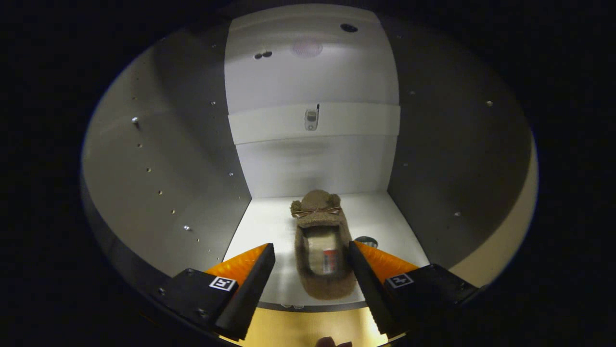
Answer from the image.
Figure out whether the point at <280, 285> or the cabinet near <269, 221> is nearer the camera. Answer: The point at <280, 285>.
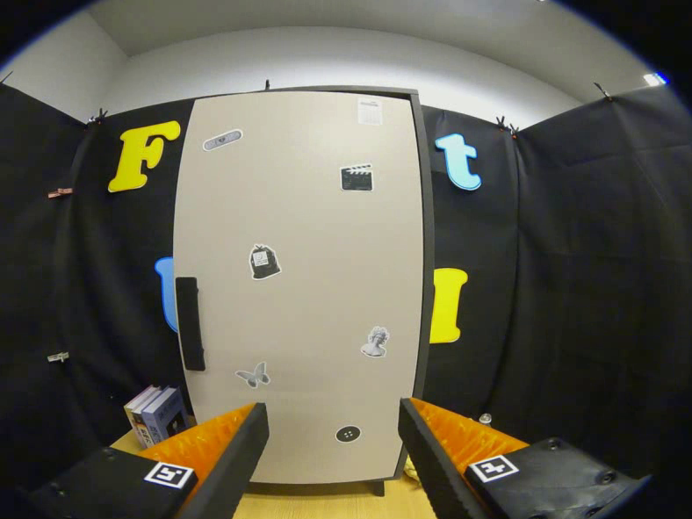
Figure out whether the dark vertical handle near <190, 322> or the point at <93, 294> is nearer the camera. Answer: The dark vertical handle near <190, 322>.
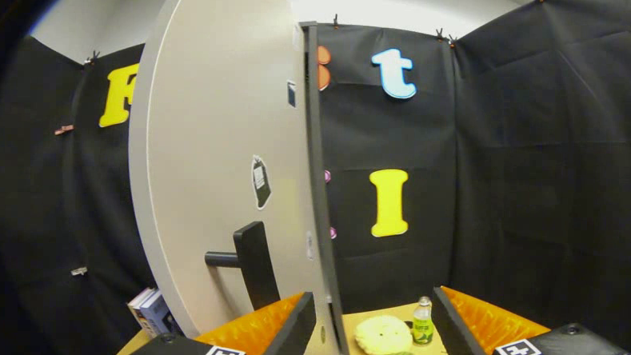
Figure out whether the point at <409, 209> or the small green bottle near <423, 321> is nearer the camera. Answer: The small green bottle near <423, 321>.
